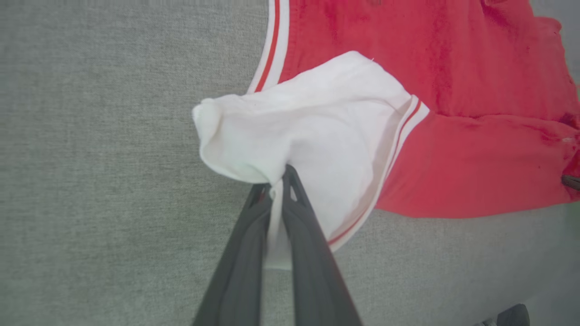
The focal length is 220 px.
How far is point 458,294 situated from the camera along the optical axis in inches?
7.81

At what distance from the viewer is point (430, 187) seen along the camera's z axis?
17.2cm

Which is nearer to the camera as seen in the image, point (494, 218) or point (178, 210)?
point (178, 210)

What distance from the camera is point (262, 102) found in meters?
0.135

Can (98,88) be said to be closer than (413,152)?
Yes

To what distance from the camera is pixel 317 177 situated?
124 millimetres

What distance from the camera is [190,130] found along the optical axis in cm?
13.5

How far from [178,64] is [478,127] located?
241 millimetres

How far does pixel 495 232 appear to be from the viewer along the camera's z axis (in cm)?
21.0

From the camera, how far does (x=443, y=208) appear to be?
181 mm

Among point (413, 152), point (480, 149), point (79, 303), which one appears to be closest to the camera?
point (79, 303)

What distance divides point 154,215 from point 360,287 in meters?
0.151

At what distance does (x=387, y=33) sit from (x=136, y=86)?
189mm

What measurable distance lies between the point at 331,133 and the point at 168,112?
0.099m

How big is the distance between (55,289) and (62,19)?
0.510 ft

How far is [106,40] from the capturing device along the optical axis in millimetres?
129

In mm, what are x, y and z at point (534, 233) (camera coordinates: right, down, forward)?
(274, 89, 231)

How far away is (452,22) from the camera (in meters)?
0.195

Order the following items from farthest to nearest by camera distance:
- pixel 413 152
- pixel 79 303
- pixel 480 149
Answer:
pixel 480 149, pixel 413 152, pixel 79 303

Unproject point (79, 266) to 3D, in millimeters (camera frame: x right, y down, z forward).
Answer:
(-114, 61, 114)

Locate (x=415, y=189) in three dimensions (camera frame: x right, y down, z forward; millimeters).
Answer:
(96, 26, 168)

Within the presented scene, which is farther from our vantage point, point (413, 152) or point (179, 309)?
point (413, 152)

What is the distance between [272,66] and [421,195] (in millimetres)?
148
